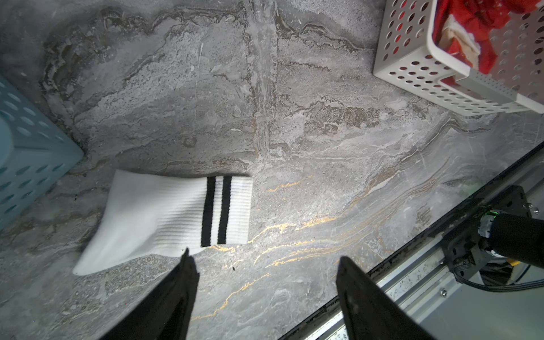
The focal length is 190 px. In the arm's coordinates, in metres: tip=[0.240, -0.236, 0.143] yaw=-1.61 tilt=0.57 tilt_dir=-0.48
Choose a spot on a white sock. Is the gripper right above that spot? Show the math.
White sock: at (165, 215)
Going straight down, the gripper lands at: (240, 214)
Error right in the picture ~ -0.077 m
Error up in the picture ~ 0.003 m
Picture right, in the arm's axes = (cos(yaw), sin(yaw)) = (cos(-1.61), sin(-1.61)) = (-0.039, -0.999)
Picture up, in the arm's axes = (-sin(yaw), cos(yaw)) = (0.999, -0.039)
Move = error right * picture right + error up * picture up = -0.077 * (-0.039, -0.999) + 0.003 * (0.999, -0.039) = (0.006, 0.077) m
New position = tip + move = (0.240, -0.236) + (0.006, 0.077) = (0.246, -0.159) m
Length of the move = sqrt(0.006**2 + 0.077**2) = 0.077 m
Lined up (within 0.02 m)? 0.077 >= 0.02, so no
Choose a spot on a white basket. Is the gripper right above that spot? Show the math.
White basket: at (412, 64)
Going straight down, the gripper lands at: (240, 214)
Error right in the picture ~ 0.199 m
Error up in the picture ~ 0.162 m
Picture right, in the arm's axes = (cos(yaw), sin(yaw)) = (cos(-1.61), sin(-1.61)) = (-0.039, -0.999)
Picture up, in the arm's axes = (-sin(yaw), cos(yaw)) = (0.999, -0.039)
Move = error right * picture right + error up * picture up = 0.199 * (-0.039, -0.999) + 0.162 * (0.999, -0.039) = (0.154, -0.205) m
New position = tip + move = (0.240, -0.236) + (0.154, -0.205) = (0.394, -0.441) m
Length of the move = sqrt(0.154**2 + (-0.205)**2) = 0.256 m
Lined up (within 0.02 m)? 0.256 >= 0.02, so no
